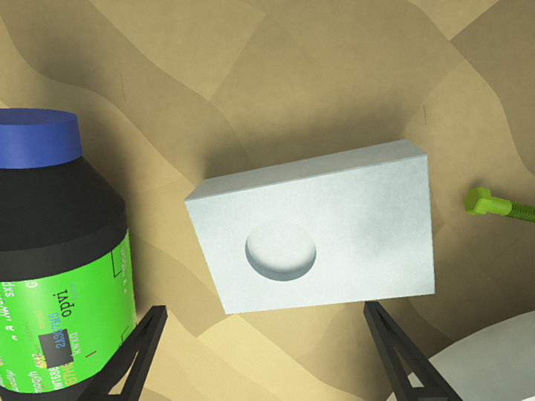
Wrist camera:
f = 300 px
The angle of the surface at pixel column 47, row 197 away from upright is 34°.
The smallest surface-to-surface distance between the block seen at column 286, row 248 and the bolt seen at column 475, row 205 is 1.8 cm.
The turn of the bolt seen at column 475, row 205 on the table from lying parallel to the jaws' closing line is 12°.
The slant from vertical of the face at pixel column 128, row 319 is 5°.
